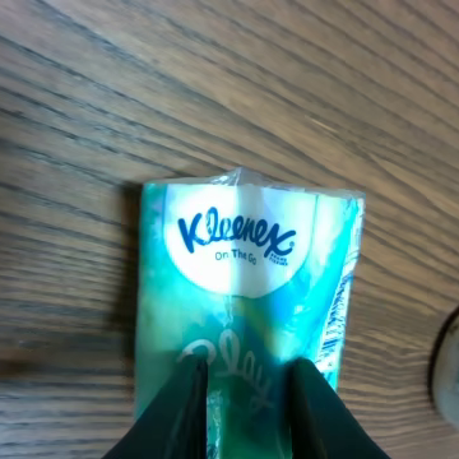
Input: how far is the teal plastic Kleenex tissue pack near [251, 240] in front of gripper along the direction its pointing
Measure in inches. Leave out the unit.
Output: 0.4
Input: lateral/vertical alignment correction for the teal plastic Kleenex tissue pack
Measure in inches. Leave out the unit. Use signs: + is right and up.
Output: -0.1, +1.2
